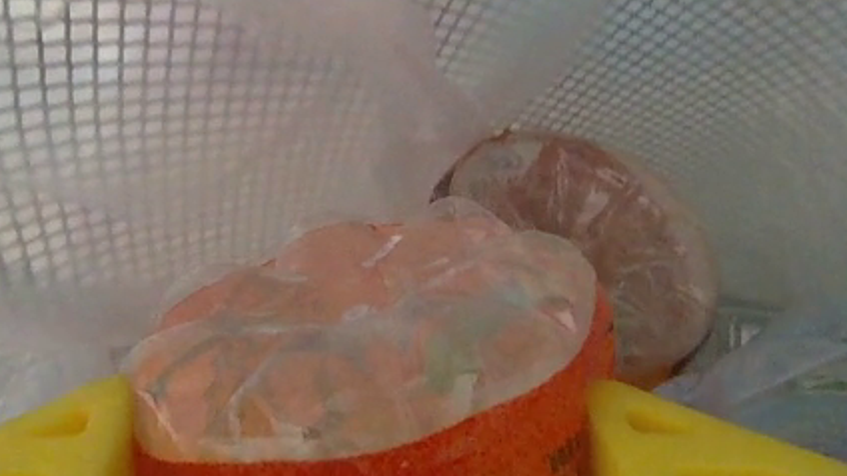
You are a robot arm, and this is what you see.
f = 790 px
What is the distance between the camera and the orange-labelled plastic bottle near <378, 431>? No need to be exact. Roughly 7 cm.
